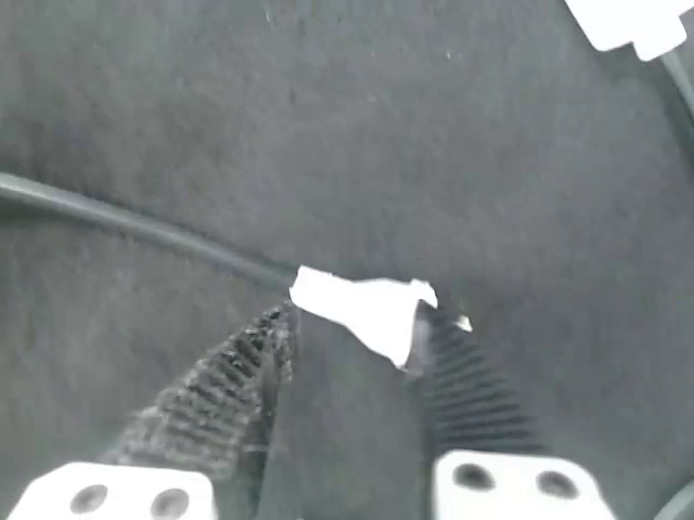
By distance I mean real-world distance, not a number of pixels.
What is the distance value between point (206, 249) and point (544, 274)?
0.327 feet

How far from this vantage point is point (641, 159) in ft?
0.464

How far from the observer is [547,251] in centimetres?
14.5

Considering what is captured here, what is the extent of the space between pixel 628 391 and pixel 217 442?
0.127 meters

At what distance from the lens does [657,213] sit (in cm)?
14.4

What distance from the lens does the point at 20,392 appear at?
0.479ft

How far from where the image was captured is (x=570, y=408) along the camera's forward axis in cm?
15.1

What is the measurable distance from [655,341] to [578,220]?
4.5 centimetres

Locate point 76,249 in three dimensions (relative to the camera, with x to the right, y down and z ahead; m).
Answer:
(-0.081, -0.003, 0.141)

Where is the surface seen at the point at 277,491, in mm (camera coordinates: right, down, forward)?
(-25, 71, 151)

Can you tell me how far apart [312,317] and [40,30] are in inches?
4.27

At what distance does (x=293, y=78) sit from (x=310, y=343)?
7.6 cm

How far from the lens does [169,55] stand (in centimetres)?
13.5

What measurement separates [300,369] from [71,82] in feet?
0.339

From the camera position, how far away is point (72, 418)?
147 mm

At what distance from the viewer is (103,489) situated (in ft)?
0.241

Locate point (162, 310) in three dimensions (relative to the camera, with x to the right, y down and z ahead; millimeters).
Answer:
(-57, 15, 144)

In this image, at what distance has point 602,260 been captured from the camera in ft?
0.477
